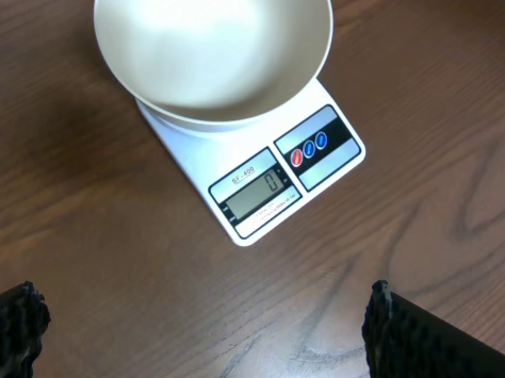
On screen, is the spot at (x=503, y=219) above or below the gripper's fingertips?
above
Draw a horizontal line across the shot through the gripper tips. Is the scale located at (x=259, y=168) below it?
no
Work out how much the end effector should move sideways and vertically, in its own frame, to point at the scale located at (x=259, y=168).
right: 4.5 centimetres and down: 4.8 centimetres
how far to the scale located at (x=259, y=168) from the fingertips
approx 22.2 centimetres
